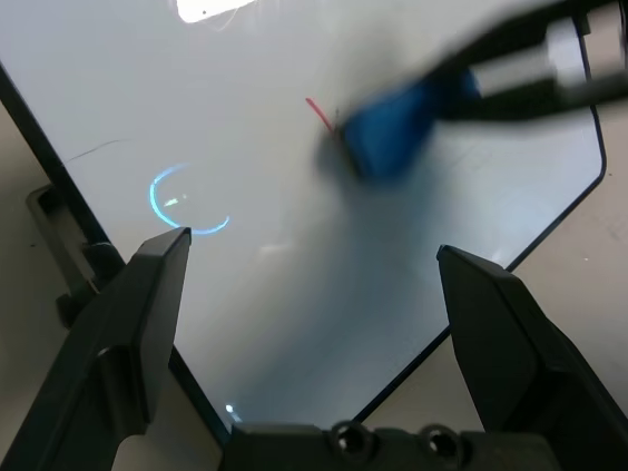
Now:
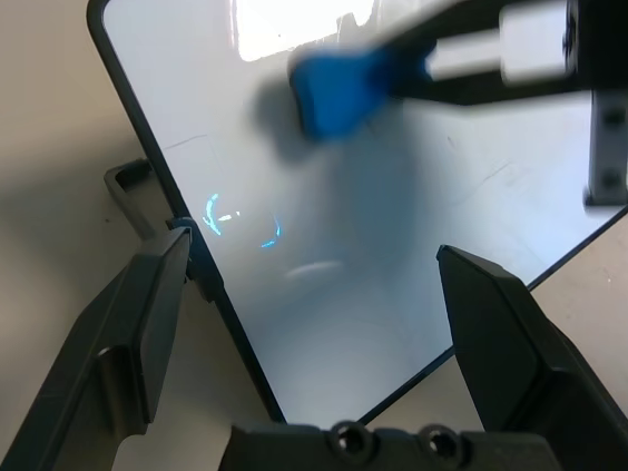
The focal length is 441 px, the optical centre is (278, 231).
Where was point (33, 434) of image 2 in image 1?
on the gripper
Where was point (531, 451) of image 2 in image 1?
on the gripper
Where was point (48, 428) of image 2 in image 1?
on the gripper
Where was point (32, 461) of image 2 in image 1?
on the gripper
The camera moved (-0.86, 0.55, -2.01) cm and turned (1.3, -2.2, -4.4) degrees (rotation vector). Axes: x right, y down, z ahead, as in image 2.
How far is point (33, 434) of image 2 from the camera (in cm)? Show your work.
Match in image 1: it moves with the camera, so can't triangulate
Depth by eye ≈ 6.1 cm
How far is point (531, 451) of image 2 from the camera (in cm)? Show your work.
Match in image 1: it moves with the camera, so can't triangulate
Depth by eye ≈ 5.9 cm
